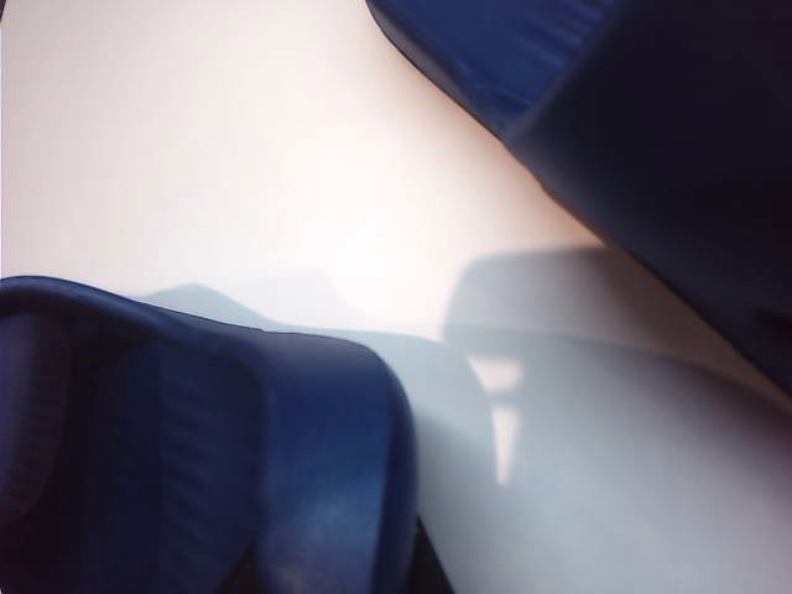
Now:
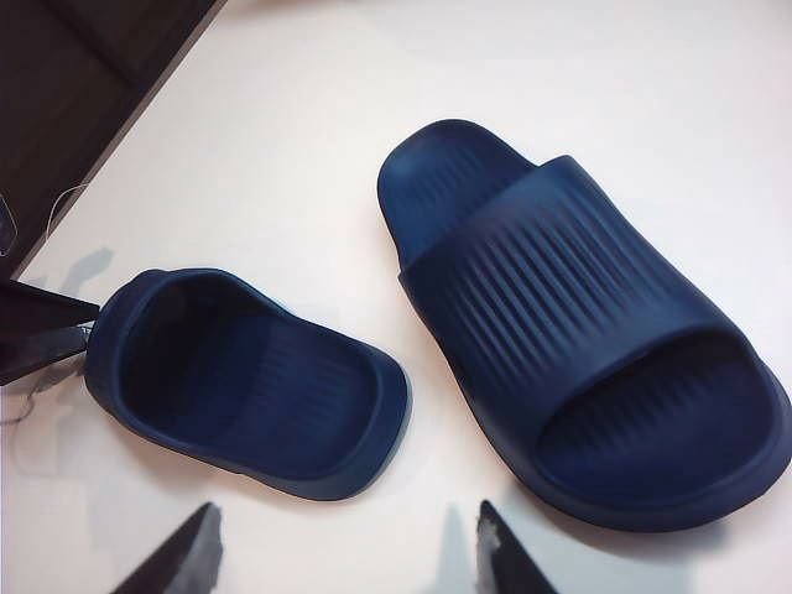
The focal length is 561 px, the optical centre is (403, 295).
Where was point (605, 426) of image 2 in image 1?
out of view
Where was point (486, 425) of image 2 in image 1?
out of view
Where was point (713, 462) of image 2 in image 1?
out of view
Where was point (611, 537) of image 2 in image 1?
out of view
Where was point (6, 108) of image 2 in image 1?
out of view
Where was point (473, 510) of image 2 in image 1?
out of view
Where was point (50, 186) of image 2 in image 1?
out of view
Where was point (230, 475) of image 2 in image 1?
out of view
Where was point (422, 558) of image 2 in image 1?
out of view
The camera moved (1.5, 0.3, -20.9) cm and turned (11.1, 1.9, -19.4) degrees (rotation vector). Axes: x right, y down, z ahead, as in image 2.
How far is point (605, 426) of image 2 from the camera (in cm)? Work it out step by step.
Match in image 1: out of view, so can't triangulate
Estimated depth ≈ 23.2 cm
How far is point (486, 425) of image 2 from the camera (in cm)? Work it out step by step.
Match in image 1: out of view, so can't triangulate
Estimated depth ≈ 25.2 cm
